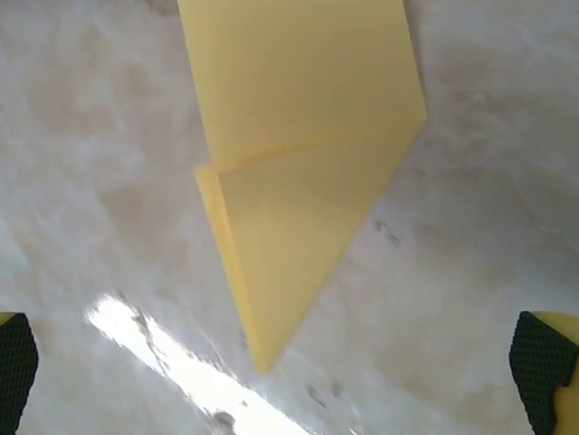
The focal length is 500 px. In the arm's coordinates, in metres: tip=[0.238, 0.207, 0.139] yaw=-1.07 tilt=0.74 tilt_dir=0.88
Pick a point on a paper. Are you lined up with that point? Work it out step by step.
Paper: pixel (312, 106)
Spot straight below the gripper: (367, 295)
Error right in the picture ≈ -0.016 m
Error up in the picture ≈ 0.078 m
Picture right, in the arm's axes = (cos(yaw), sin(yaw)) = (cos(-1.07), sin(-1.07)) = (0.480, -0.877)
Picture up, in the arm's axes = (-sin(yaw), cos(yaw)) = (0.877, 0.480)
Move = error right × picture right + error up × picture up = -0.016 × (0.480, -0.877) + 0.078 × (0.877, 0.480) = (0.061, 0.051) m
New position = tip + move = (0.238, 0.207) + (0.061, 0.051) = (0.299, 0.258) m
Distance to move = √(0.061² + 0.051²) = 0.080 m
Lined up (within 0.02 m)? 0.080 ≥ 0.02, so no
